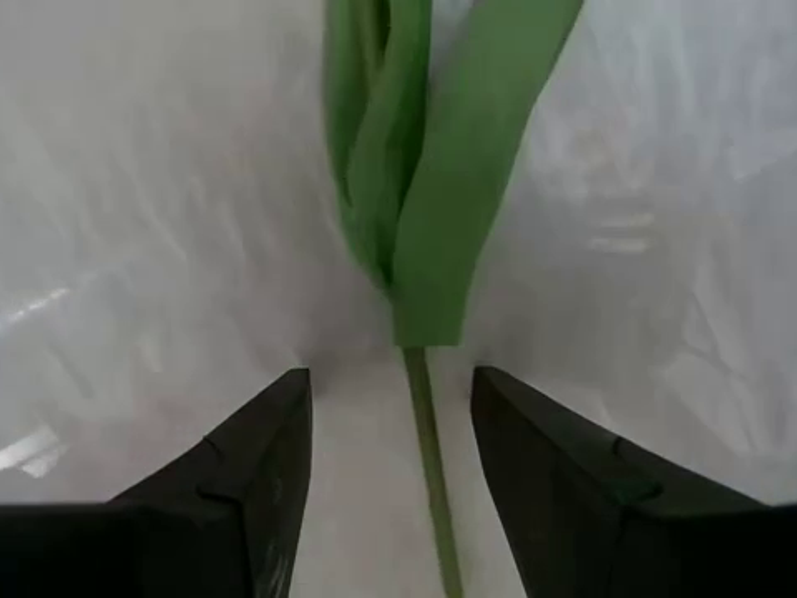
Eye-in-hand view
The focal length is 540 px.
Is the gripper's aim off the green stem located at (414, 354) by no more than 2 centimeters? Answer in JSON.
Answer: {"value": true}
